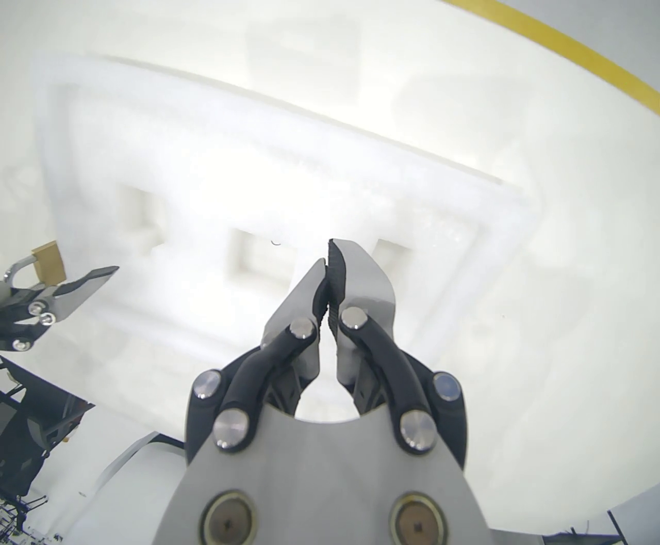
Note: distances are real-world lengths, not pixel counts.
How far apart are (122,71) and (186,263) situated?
124 mm

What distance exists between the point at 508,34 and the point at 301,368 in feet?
0.648

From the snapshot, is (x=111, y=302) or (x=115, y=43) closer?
(x=115, y=43)

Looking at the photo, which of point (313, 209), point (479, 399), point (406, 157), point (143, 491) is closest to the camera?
point (406, 157)

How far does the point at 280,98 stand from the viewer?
152mm

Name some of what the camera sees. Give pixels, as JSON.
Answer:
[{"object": "brass padlock", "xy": [49, 260]}]

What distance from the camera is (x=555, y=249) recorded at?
171mm

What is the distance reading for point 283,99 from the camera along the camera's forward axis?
15.2cm

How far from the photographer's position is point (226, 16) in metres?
0.136

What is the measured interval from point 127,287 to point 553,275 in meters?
0.342

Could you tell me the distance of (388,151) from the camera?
0.130 m

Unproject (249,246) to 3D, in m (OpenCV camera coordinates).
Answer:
(-0.059, -0.012, 0.181)

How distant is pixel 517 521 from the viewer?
370 mm

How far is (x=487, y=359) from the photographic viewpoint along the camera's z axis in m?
0.223

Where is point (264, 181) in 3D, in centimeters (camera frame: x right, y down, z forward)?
(-4.0, -4.9, 15.1)

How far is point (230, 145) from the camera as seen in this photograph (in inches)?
5.66

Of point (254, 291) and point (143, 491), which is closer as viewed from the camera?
point (254, 291)

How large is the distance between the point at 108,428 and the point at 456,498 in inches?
106.01
